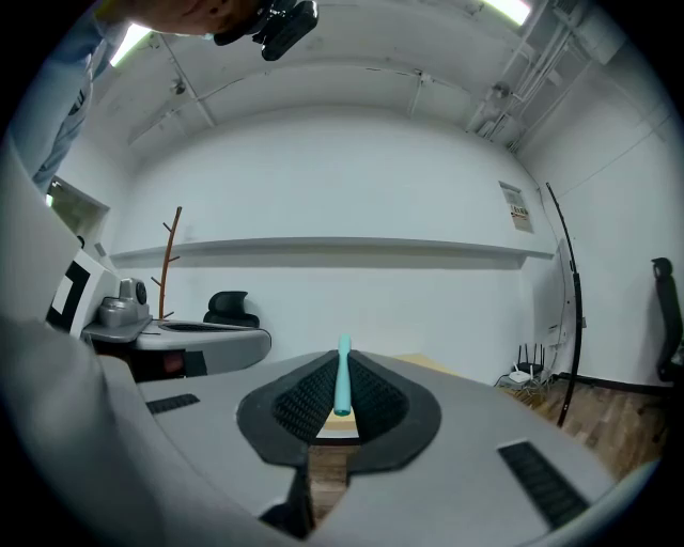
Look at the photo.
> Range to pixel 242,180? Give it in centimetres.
103.9
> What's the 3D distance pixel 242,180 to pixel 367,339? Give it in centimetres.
149.4
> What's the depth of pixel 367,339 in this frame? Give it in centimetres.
100.1
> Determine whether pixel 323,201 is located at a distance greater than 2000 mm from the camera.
No
